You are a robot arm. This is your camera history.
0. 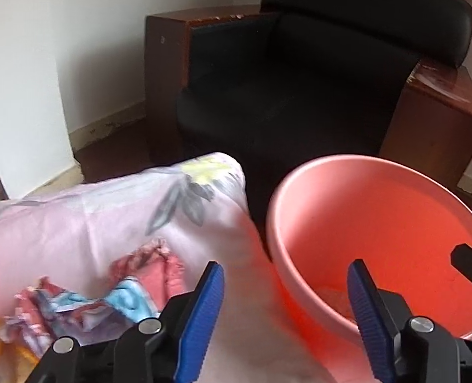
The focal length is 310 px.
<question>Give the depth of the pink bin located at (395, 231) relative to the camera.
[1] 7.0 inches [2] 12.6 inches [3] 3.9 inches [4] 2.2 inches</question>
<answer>[2] 12.6 inches</answer>
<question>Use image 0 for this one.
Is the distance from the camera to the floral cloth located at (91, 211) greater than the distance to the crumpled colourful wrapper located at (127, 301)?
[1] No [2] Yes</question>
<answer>[2] Yes</answer>
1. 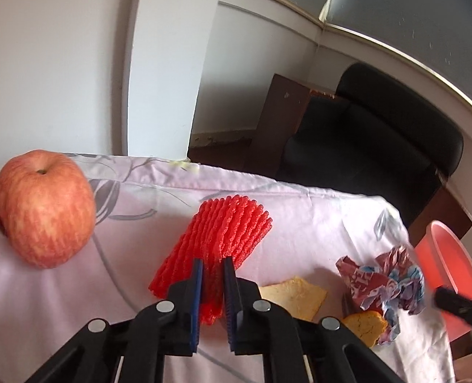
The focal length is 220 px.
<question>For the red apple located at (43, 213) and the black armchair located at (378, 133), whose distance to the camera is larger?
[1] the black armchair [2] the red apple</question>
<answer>[1] the black armchair</answer>
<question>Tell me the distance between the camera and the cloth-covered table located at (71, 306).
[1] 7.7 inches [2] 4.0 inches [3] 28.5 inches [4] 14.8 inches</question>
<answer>[2] 4.0 inches</answer>
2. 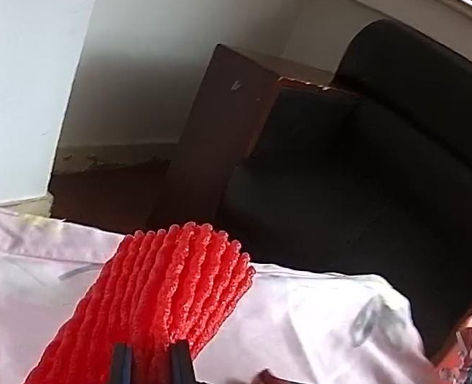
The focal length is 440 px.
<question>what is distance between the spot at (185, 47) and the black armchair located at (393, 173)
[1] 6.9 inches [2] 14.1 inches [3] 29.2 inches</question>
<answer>[3] 29.2 inches</answer>
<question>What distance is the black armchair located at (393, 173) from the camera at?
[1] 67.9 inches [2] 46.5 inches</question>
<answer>[2] 46.5 inches</answer>
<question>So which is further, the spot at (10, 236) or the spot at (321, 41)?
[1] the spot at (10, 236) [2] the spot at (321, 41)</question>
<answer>[2] the spot at (321, 41)</answer>
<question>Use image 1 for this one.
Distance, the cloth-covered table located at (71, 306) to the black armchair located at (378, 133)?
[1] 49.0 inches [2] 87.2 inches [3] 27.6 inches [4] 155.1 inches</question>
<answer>[1] 49.0 inches</answer>
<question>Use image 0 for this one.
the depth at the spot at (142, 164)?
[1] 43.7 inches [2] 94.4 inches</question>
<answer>[1] 43.7 inches</answer>
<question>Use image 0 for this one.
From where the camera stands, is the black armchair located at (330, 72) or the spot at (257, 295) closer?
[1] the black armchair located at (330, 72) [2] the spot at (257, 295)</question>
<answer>[2] the spot at (257, 295)</answer>
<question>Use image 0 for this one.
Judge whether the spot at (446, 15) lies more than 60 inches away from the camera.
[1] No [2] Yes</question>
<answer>[1] No</answer>
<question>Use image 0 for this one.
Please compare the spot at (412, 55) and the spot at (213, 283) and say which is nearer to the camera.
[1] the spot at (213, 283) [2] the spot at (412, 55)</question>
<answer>[1] the spot at (213, 283)</answer>
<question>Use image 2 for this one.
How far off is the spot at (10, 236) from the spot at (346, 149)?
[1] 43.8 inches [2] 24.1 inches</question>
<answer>[1] 43.8 inches</answer>
